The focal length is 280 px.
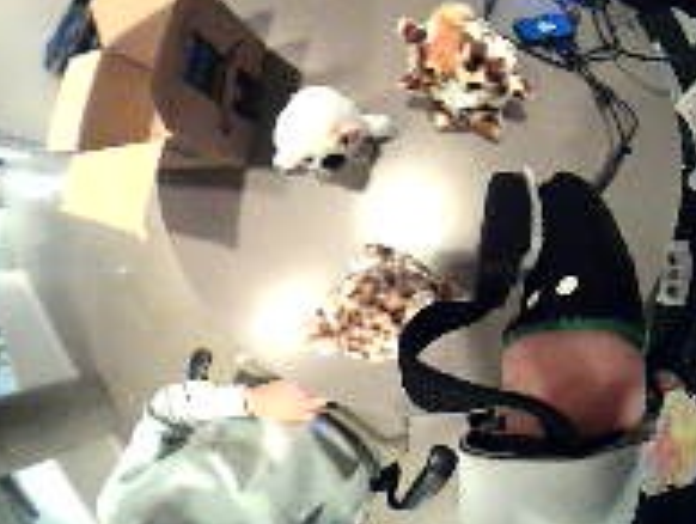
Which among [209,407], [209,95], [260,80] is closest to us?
[209,95]

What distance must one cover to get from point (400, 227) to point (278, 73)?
29.5 centimetres

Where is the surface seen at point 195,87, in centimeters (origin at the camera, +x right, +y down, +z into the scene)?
(-16.9, -19.3, 24.4)

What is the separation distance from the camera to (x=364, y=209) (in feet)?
1.084

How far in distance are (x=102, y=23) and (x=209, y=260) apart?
46.6 centimetres

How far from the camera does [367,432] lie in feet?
1.896

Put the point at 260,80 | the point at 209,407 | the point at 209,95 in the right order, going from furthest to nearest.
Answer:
the point at 209,407 → the point at 260,80 → the point at 209,95

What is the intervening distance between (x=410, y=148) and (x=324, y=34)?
230mm

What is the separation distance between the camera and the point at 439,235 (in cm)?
30.8

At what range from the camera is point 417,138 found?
306 mm

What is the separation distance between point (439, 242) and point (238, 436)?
0.524 meters

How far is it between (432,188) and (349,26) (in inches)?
10.61

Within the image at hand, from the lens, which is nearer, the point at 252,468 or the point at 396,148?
the point at 396,148

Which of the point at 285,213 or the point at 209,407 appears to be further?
the point at 209,407

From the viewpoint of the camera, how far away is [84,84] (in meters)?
0.283

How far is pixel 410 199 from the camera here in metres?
0.314

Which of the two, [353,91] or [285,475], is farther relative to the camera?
[285,475]

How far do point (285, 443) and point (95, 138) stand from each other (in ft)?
2.215

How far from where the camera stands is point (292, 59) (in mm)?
343

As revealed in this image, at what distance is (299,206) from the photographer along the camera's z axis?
354 millimetres

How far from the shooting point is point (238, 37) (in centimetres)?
28.2

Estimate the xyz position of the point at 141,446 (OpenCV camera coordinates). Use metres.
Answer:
(-0.410, 0.405, 0.425)

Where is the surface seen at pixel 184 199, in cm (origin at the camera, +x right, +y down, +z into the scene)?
(-27.5, -10.2, 41.2)
